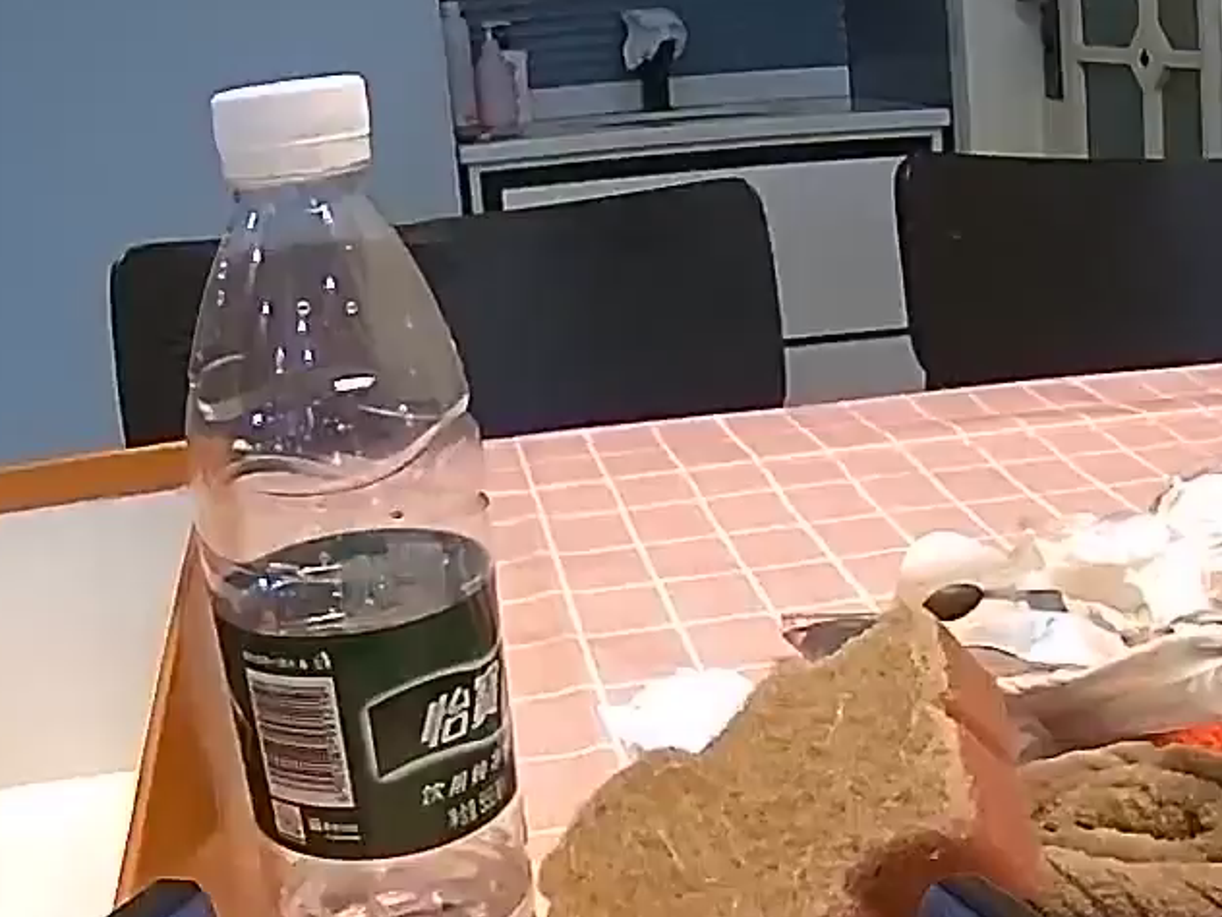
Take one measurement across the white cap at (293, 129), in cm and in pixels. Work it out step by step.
Actual size ≈ 3.1 cm
Endpoints: (217, 141), (368, 119)
Apparent size = √((368 - 217)² + (141 - 119)²) = 153 px
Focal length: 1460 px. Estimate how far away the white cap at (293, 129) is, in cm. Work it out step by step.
Depth = focal length × actual size / apparent size = 1460 × 3.1 / 153 = 29.6 cm
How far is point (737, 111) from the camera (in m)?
2.489
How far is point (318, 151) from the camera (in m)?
0.279
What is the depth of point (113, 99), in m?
1.851
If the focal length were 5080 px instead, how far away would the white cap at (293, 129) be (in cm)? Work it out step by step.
Depth = focal length × actual size / apparent size = 5080 × 3.1 / 153 = 102.9 cm
